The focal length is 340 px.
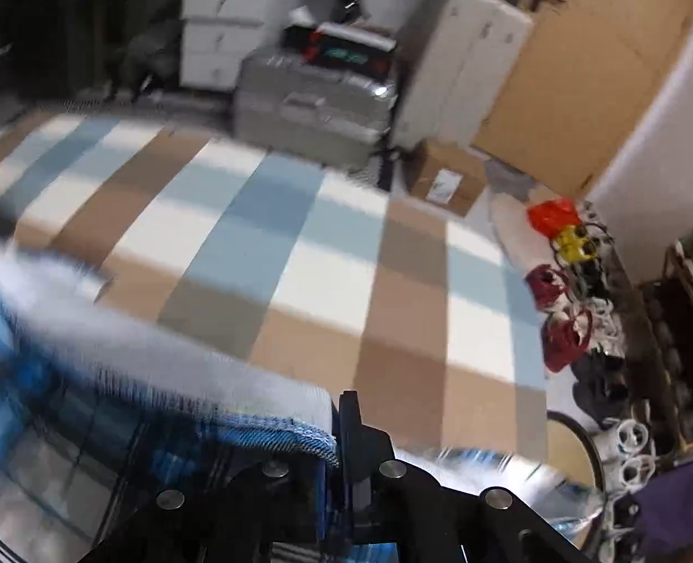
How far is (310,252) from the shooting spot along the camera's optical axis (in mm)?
254

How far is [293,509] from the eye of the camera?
6.3 centimetres

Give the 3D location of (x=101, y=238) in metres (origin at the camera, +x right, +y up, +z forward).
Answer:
(-0.180, 0.036, 0.207)

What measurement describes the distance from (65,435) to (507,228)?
4.229 feet

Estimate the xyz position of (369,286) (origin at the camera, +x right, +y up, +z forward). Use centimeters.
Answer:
(1.7, -0.4, 24.9)

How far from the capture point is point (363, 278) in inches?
9.94

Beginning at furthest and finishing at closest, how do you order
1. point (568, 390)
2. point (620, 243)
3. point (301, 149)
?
point (620, 243) > point (301, 149) > point (568, 390)

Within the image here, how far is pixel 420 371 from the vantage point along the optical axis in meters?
0.218

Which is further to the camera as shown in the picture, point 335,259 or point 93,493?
point 335,259

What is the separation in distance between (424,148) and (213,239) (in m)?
0.929

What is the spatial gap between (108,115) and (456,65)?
125.2 cm

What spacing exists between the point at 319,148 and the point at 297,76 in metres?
0.237

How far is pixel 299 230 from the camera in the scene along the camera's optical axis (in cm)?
26.4

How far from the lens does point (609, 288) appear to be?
1.046 m

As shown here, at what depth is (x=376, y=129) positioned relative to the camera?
90.3 cm

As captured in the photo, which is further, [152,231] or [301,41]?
[301,41]

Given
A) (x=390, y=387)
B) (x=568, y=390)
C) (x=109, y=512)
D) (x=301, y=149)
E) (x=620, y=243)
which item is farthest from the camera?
(x=620, y=243)

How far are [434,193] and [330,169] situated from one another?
0.331 meters

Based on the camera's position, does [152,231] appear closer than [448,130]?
Yes

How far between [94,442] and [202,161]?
0.823 ft

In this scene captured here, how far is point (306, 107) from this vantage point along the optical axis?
876 millimetres

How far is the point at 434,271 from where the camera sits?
27.8 centimetres

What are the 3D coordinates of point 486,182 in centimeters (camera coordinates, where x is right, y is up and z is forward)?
(43.6, 31.4, 98.5)
